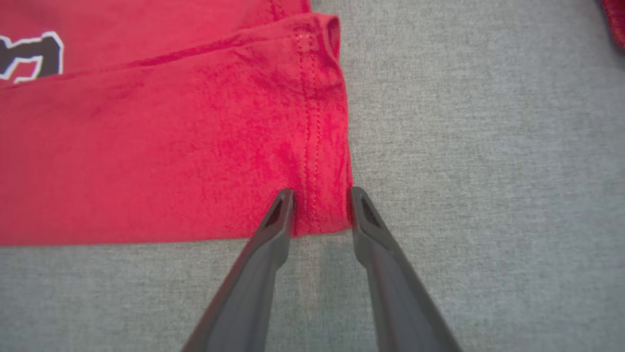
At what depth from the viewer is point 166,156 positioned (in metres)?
0.113

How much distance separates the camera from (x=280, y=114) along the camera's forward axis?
113 millimetres

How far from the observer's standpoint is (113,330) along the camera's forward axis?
0.101m

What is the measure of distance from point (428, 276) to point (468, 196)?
0.038 m

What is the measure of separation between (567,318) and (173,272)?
0.168 meters

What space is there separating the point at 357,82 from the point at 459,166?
60mm

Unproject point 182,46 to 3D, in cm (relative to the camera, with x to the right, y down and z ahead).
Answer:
(-6.6, -6.5, 12.1)

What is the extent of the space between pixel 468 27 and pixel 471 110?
47 millimetres

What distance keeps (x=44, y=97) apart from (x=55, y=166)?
3.8 cm

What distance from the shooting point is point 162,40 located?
123 millimetres

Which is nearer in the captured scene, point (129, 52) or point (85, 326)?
point (85, 326)

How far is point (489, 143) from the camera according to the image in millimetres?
106

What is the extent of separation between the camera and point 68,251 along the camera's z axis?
10.5 cm

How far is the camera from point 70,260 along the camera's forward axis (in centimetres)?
10.4

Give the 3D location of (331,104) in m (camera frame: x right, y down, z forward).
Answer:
(0.009, -0.032, 0.112)

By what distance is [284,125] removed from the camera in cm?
11.2

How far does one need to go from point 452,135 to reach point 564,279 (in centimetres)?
7.7

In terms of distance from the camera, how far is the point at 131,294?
4.00 inches

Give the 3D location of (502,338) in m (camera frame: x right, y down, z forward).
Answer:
(0.079, 0.067, 0.094)

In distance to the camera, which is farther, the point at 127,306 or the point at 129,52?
the point at 129,52
